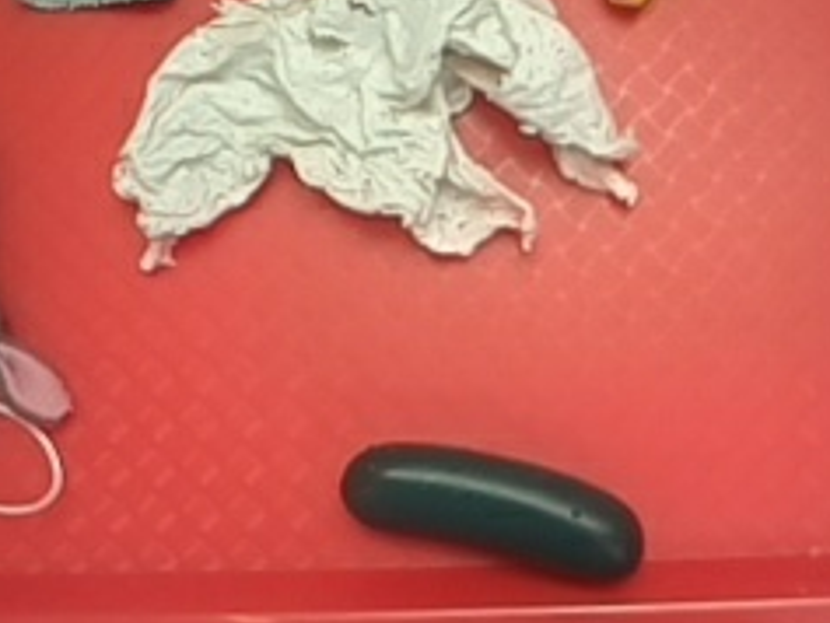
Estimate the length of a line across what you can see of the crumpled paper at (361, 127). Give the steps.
Actual size ≈ 11.9 cm
Endpoints: (128, 199), (587, 58)
Size in pixels = √((587 − 128)² + (199 − 58)²) = 480 px
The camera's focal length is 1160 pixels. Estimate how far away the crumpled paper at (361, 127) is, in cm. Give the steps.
Distance from the camera = focal length × actual size ÷ size in pixels = 1160 × 11.9 ÷ 480 = 28.8 cm
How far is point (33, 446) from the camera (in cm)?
29.1
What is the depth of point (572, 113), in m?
0.274
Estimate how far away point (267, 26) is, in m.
0.283
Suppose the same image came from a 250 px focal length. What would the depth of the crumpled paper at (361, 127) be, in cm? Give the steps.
Distance from the camera = focal length × actual size ÷ size in pixels = 250 × 11.9 ÷ 480 = 6.2 cm
